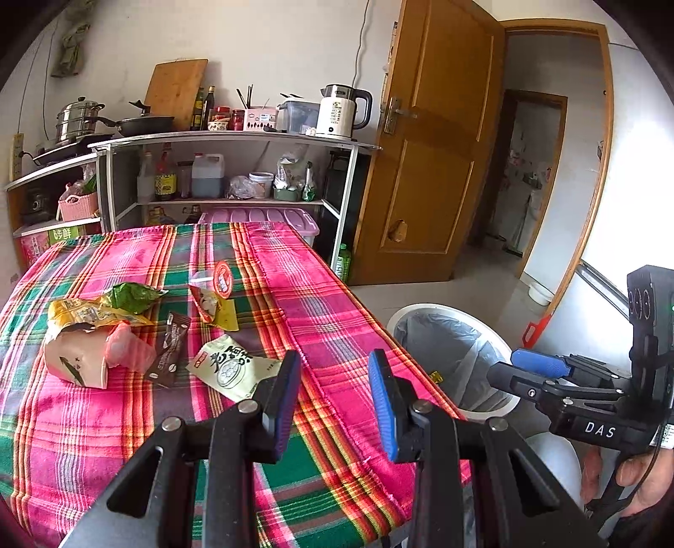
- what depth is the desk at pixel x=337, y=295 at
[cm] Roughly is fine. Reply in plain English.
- From the lens, the desk at pixel x=337, y=295 is about 34 cm away.
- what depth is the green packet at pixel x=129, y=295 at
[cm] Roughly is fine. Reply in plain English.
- From the lens, the green packet at pixel x=129, y=295 is about 22 cm away.
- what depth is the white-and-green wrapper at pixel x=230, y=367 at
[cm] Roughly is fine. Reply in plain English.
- From the lens, the white-and-green wrapper at pixel x=230, y=367 is about 20 cm away.
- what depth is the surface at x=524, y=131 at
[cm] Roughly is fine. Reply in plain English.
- From the lens, the surface at x=524, y=131 is about 209 cm away.
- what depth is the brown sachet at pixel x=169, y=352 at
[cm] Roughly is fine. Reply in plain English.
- From the lens, the brown sachet at pixel x=169, y=352 is about 20 cm away.
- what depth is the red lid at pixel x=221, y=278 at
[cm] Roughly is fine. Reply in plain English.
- From the lens, the red lid at pixel x=221, y=278 is about 29 cm away.
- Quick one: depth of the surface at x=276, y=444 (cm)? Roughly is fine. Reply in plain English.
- From the viewpoint of this photo, the surface at x=276, y=444 is 6 cm away.
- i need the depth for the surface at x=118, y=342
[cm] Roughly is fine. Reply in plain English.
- The image puts the surface at x=118, y=342 at a depth of 16 cm.
